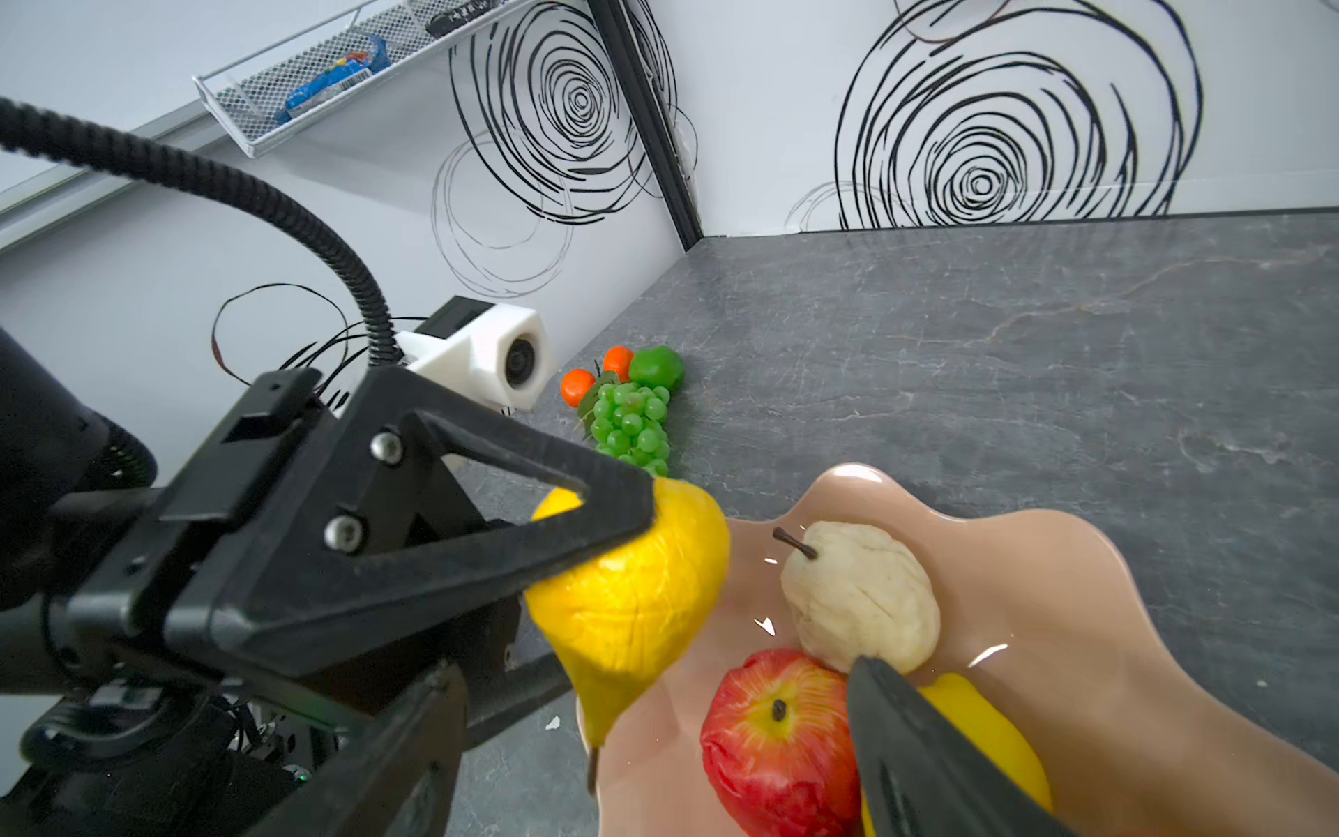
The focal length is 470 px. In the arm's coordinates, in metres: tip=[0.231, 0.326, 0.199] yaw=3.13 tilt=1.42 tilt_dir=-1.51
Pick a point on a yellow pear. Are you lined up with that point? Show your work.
Yellow pear: pixel (630, 602)
Going straight down, the gripper lands: below the image
Offset right in the image ≈ -0.002 m
Offset up in the image ≈ 0.015 m
Image right, in the arm's axes = (cos(yaw), sin(yaw)) = (cos(3.13), sin(3.13)) = (-1.000, 0.012)
Image up, in the arm's axes = (-sin(yaw), cos(yaw)) = (-0.012, -1.000)
Move = offset right * image right + offset up * image up = -0.002 * (-1.000, 0.012) + 0.015 * (-0.012, -1.000) = (0.002, -0.015) m
Target = tip + move = (0.231, 0.326) + (0.002, -0.015) = (0.233, 0.311) m
Length of the move = sqrt(0.002^2 + (-0.015)^2) = 0.015 m
Lined up (within 0.02 m)? 0.015 < 0.02, so yes
